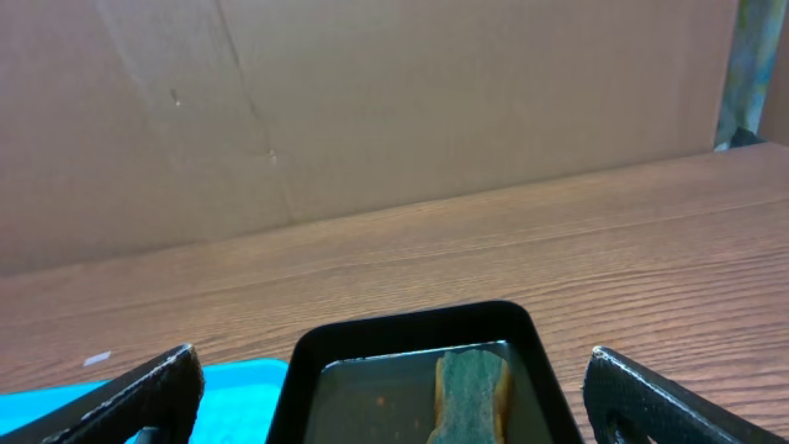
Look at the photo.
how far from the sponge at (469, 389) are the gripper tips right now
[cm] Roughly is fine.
Approx. 20 centimeters.
